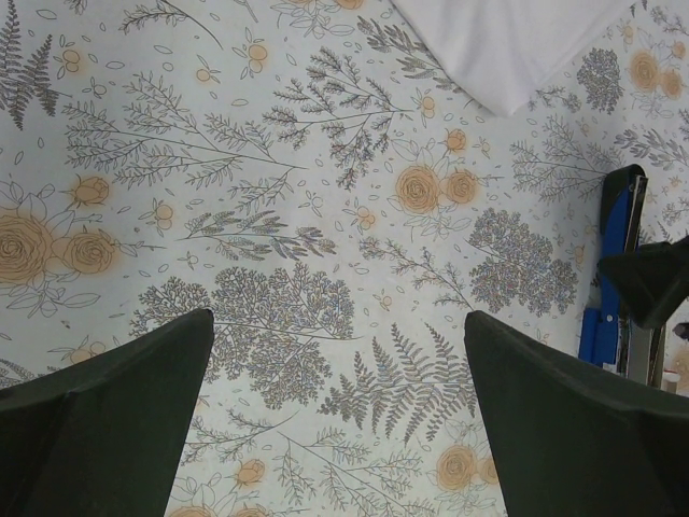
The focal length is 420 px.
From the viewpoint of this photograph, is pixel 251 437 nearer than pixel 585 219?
Yes

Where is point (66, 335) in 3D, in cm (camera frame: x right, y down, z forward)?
(-17.7, 4.5, 26.2)

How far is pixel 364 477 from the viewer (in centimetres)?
32.8

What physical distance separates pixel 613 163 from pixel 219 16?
37.7 cm

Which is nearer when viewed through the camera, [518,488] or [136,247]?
[518,488]

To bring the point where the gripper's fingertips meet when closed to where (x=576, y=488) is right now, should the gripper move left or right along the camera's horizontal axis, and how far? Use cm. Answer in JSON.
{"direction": "right", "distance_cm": 4.8}

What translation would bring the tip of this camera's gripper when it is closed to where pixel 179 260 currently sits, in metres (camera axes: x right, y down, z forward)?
(-0.110, -0.021, 0.133)

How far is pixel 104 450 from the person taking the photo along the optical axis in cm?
8.4

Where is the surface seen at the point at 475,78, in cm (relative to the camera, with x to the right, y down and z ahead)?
(10.4, -15.1, 33.7)

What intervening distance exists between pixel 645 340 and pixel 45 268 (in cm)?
48.8

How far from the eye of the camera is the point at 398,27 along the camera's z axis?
331 millimetres

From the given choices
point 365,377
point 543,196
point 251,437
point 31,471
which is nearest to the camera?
point 31,471

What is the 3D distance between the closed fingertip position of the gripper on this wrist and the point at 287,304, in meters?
0.16

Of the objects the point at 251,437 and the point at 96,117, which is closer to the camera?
the point at 96,117

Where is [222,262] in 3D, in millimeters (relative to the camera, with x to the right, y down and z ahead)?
(-87, -1, 291)

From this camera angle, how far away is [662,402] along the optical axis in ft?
0.23

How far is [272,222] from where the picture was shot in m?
0.30

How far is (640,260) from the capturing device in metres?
0.33

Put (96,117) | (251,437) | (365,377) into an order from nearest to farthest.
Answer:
1. (96,117)
2. (251,437)
3. (365,377)

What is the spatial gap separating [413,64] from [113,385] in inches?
12.90

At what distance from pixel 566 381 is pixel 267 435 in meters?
0.26

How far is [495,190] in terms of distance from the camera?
0.36 metres

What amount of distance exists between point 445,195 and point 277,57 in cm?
16.7

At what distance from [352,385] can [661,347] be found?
0.998 feet

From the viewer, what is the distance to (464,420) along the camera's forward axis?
357 millimetres

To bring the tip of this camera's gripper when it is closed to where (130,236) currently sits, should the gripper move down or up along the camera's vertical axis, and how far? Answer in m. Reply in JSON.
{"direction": "up", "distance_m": 0.037}

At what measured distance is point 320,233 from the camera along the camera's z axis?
0.31 m
